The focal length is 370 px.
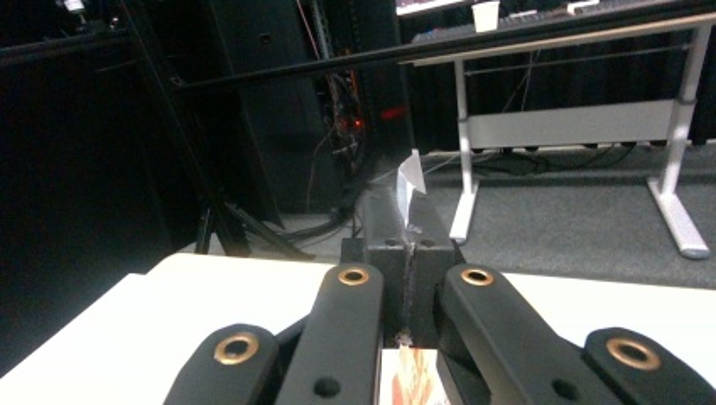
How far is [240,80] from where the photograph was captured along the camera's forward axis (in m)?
1.174

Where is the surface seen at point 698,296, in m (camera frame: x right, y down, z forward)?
(0.334, 0.092, 0.358)

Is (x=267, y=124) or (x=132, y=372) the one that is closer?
(x=132, y=372)

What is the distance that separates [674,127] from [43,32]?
2.091 metres

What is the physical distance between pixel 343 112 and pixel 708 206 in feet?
5.069

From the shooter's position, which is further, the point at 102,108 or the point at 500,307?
the point at 102,108

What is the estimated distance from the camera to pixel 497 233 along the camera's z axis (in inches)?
58.25

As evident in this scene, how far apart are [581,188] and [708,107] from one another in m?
0.648

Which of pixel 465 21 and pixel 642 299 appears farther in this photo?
pixel 465 21

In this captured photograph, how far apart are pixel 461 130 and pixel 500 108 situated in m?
0.346

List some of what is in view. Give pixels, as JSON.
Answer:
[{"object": "pouch", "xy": [411, 186]}]

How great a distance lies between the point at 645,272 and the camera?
1.156 m

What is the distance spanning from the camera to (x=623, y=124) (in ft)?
4.473

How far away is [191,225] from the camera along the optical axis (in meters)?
1.525

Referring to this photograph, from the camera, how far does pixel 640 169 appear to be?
165.5 cm

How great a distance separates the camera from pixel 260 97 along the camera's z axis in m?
1.537

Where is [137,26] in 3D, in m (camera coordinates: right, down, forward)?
(-0.693, -0.556, 1.149)

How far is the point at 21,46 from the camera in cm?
96.5
